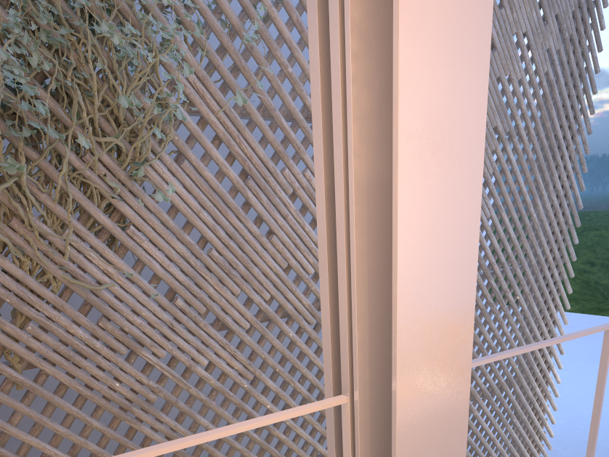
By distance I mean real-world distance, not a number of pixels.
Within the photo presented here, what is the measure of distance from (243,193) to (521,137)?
2.05 metres

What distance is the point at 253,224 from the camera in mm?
2592

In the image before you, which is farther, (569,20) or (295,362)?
(569,20)

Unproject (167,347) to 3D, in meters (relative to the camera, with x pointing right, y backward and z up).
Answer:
(-0.52, -2.30, -0.42)

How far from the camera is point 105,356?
2138 millimetres

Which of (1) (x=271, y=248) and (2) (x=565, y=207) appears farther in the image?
(2) (x=565, y=207)

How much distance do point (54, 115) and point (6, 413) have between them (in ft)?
6.10

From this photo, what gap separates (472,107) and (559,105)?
143 inches

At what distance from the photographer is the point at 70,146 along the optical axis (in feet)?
6.88

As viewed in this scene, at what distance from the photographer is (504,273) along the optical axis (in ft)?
13.1

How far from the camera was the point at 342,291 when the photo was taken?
0.85 m

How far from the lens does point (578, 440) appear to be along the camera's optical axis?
5335mm

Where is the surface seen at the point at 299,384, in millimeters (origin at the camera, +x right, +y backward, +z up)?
(-26, -2743, -671)

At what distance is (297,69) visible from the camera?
14.3 ft

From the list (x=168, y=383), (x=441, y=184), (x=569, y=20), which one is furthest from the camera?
(x=569, y=20)

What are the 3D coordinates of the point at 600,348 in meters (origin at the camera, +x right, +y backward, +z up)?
(4.45, -8.97, -1.64)

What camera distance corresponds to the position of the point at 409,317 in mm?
780

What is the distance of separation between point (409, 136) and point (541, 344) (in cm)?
56

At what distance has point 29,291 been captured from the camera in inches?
78.6

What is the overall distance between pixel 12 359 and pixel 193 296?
0.69 meters

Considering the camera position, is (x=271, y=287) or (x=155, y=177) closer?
(x=155, y=177)

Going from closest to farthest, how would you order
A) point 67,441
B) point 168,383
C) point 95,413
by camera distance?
point 95,413, point 67,441, point 168,383

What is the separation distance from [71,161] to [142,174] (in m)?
0.23
